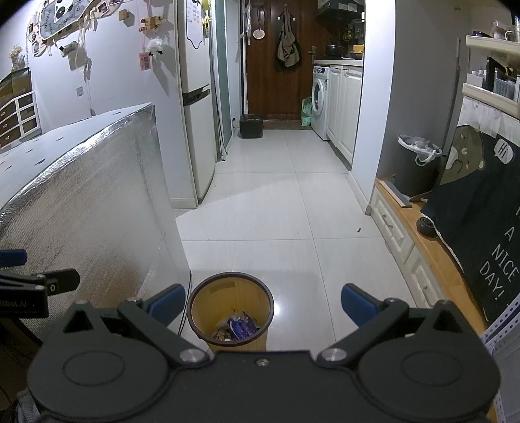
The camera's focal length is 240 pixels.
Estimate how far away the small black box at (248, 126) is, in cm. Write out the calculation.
Physical size ≈ 24.8 cm
Opposite edges: (239, 126), (262, 126)
Size in the image = 262 − 239 = 23 px
Depth = focal length × physical size ÷ size in the image = 240 × 24.8 ÷ 23 = 258.8 cm
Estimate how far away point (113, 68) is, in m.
0.900
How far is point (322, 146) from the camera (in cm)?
235.7
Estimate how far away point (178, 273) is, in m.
0.838
